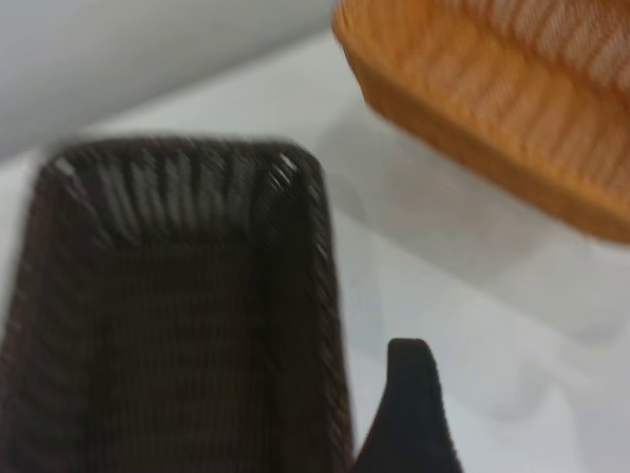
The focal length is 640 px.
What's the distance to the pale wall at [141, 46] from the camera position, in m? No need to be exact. 0.63 m.
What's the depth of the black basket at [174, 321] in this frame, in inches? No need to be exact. 19 in.
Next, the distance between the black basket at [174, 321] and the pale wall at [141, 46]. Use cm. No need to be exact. 29 cm.
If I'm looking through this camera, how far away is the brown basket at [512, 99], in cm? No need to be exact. 56 cm.
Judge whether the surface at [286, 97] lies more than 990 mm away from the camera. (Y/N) N.
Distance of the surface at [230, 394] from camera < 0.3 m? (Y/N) N.
